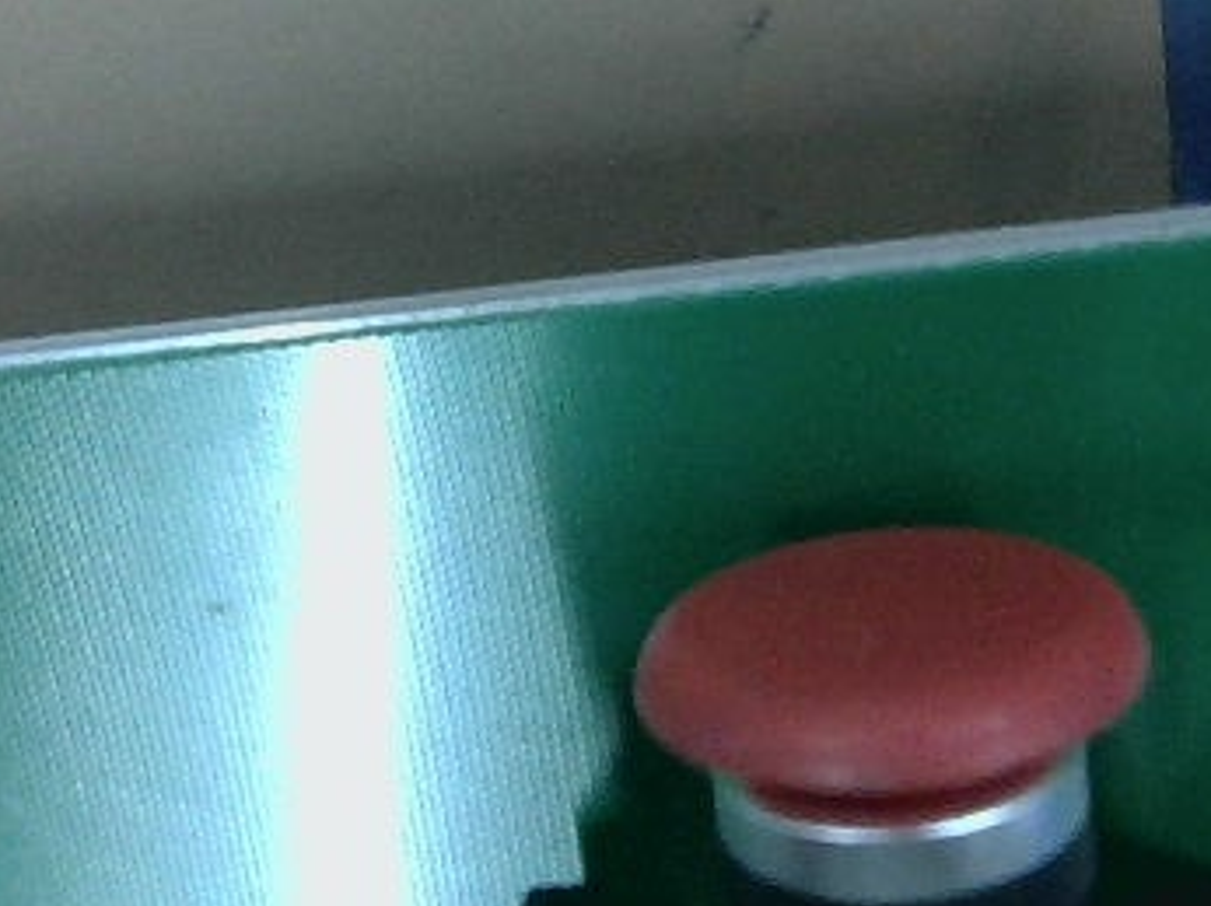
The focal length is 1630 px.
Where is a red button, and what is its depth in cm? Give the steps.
Pixel: (894, 669)
Endpoints: (642, 673), (1146, 673)
Apparent span = 1146 - 642 = 504 px
Real span ≈ 4.0 cm
Distance from the camera = focal length × real span / apparent span = 1630 × 4.0 / 504 = 12.9 cm
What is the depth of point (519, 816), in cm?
15.5
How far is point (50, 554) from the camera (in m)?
0.156
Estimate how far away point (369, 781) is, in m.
0.156
